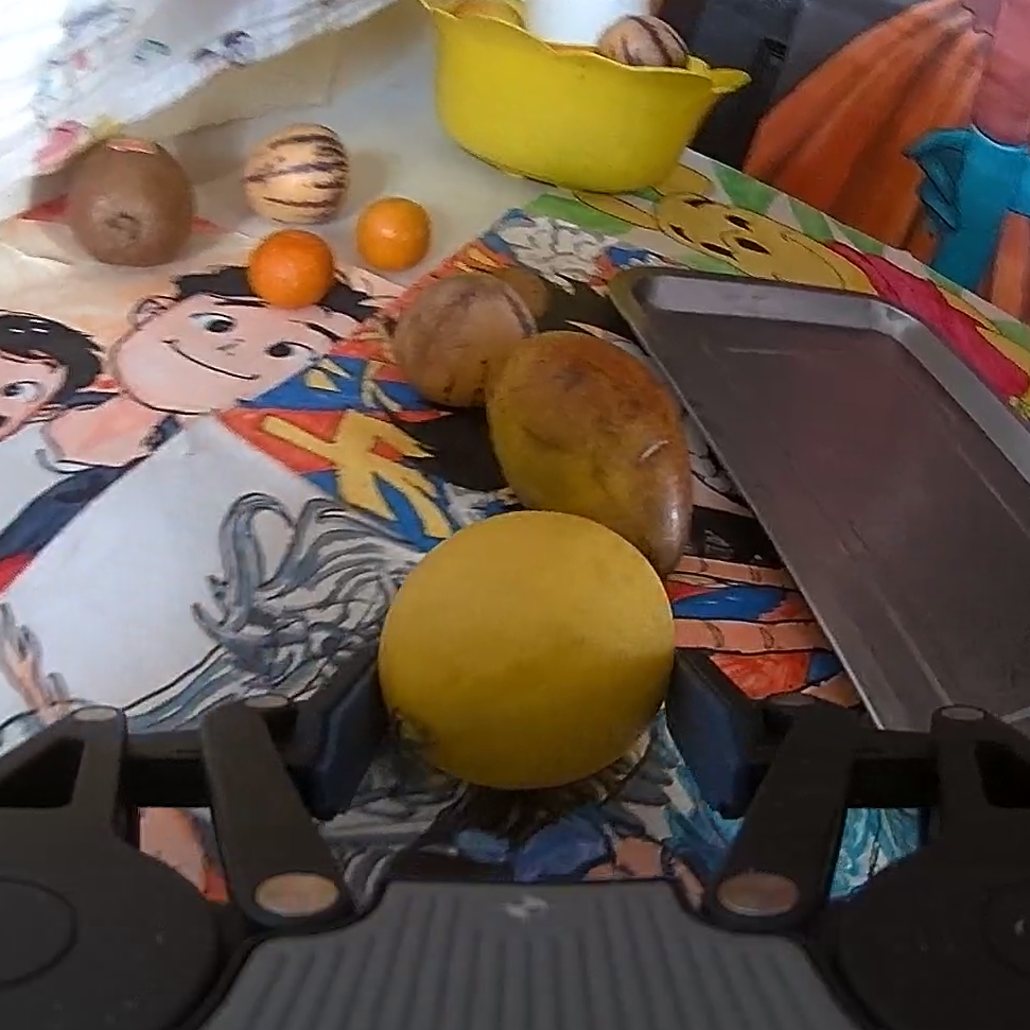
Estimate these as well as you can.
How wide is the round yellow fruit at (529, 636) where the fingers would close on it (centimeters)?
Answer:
5.1 centimeters
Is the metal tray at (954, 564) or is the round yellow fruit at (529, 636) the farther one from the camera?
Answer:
the metal tray
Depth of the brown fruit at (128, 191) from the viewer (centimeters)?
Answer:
25.8 centimeters
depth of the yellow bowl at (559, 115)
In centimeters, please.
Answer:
41.7 centimeters
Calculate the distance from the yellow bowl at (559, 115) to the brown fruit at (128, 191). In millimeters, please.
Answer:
252 millimeters
